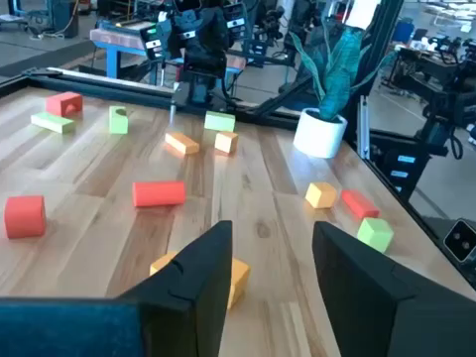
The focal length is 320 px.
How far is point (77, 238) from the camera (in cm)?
32.9
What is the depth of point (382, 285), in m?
0.066
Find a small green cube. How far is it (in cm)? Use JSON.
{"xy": [118, 125], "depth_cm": 56.8}
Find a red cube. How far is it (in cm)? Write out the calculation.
Position in the image: (25, 214)
Endpoints: (23, 196), (25, 236)
Apparent size = sqrt((25 - 23)^2 + (236 - 196)^2) = 40 px
True size: about 4.0 cm
Distance from the camera = focal length * true size / apparent size = 320 * 4.0 / 40 = 32.0 cm
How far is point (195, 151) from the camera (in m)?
0.560
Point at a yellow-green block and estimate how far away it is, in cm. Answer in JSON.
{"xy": [376, 233], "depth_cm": 39.8}
